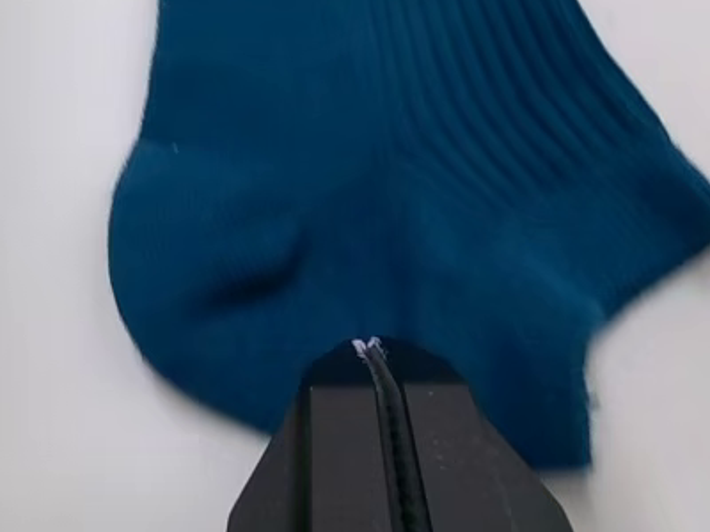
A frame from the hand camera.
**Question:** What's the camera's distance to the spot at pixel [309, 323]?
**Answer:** It's 10.5 centimetres away.

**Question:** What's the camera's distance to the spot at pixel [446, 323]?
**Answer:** It's 10.4 centimetres away.

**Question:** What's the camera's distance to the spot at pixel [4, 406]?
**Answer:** It's 9.7 centimetres away.

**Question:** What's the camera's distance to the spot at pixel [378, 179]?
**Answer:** It's 11.5 centimetres away.

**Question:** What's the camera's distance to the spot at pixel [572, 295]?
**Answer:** It's 10.5 centimetres away.

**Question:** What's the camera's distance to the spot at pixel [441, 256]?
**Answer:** It's 10.8 centimetres away.

